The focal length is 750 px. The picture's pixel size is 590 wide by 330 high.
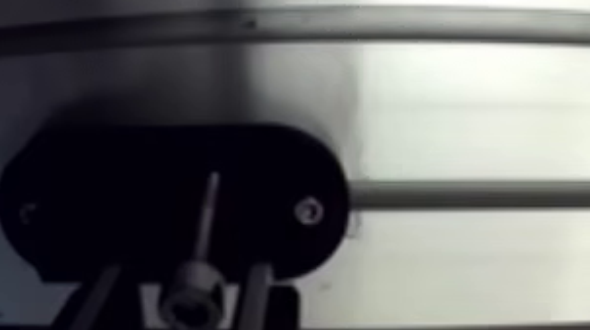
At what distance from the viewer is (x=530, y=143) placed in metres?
0.207

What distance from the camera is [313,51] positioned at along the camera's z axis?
0.201m

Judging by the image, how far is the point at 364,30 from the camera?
20.1cm

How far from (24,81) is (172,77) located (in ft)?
0.147

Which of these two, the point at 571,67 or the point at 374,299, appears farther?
the point at 374,299

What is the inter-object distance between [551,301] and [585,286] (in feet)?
0.039

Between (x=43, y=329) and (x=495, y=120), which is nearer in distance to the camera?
(x=495, y=120)

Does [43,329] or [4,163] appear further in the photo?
[43,329]

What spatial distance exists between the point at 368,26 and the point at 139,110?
0.068 metres

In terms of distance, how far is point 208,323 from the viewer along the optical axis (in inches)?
6.64

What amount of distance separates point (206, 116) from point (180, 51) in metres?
0.020

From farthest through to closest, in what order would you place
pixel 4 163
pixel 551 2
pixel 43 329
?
pixel 43 329 > pixel 4 163 > pixel 551 2

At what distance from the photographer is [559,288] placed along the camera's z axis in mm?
222

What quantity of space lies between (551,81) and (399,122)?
0.045 m

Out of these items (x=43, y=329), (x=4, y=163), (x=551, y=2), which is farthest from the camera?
(x=43, y=329)

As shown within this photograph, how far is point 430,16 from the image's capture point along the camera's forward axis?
7.83 inches

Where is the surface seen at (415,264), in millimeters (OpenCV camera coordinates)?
(36, 30, 222)

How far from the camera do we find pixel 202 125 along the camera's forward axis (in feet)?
0.685

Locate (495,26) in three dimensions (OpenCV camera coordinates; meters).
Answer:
(0.055, -0.039, 0.199)

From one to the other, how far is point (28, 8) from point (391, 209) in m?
0.120

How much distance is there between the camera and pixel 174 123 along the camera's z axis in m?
0.210

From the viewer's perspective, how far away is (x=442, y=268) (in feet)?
0.728

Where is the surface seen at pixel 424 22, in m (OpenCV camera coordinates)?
(0.035, -0.039, 0.200)
